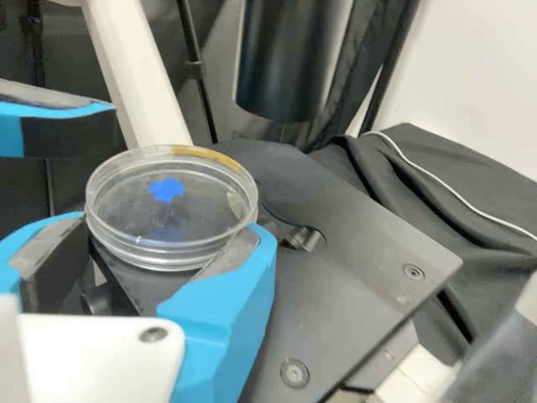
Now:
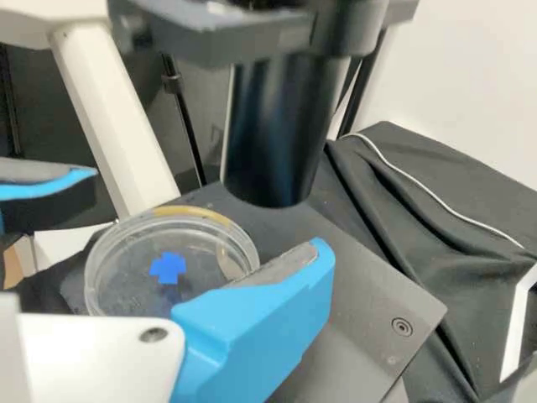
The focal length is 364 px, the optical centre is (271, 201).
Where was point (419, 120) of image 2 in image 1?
[441, 121]
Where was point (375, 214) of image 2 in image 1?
[392, 205]
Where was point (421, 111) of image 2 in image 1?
[444, 112]
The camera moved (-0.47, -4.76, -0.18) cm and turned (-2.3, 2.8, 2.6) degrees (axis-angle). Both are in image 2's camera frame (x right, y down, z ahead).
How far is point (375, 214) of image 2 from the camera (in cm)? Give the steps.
In image 1: (392, 205)
Lens distortion: small
Without the rotation = (392, 205) rotated by (2.3, -2.8, -2.6) degrees = (372, 185)
Disparity in y = 185 - 214 = -29 px
Pixels from centre = 185 - 201 = -16 px
Depth = (focal length * move down - pixels from centre * move ahead) / disparity = (364 * (-4.76) - (-16) * (-0.18)) / (-29) = (-1732.64 - 2.88) / (-29) = -1735.52 / (-29) = 59.8 cm
